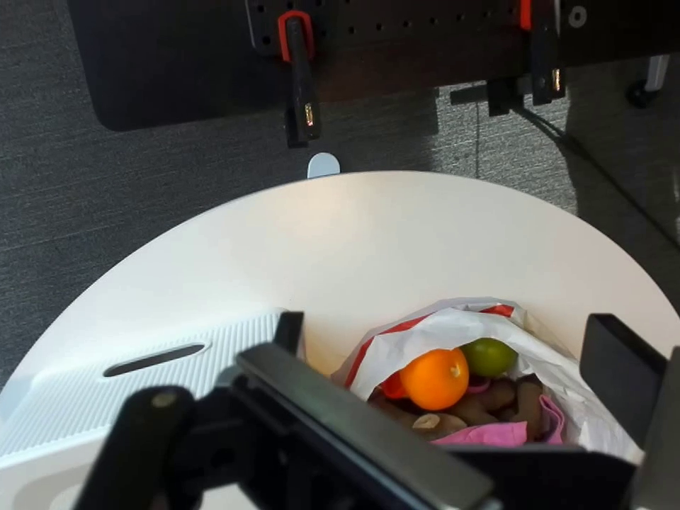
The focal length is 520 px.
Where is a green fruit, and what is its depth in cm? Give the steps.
Position in the image: (489, 358)
Edge pixels: (483, 338), (500, 377)
Size in pixels = sqrt((500 - 483)**2 + (377 - 338)**2) = 43 px
Actual size ~ 5.0 cm
Distance from the camera = focal length * actual size / size in pixels = 520 * 5.0 / 43 = 60.5 cm
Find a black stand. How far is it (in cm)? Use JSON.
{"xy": [176, 71], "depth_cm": 49.3}
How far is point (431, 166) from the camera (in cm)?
136.1
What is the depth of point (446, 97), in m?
1.325
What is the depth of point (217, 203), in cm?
133.2
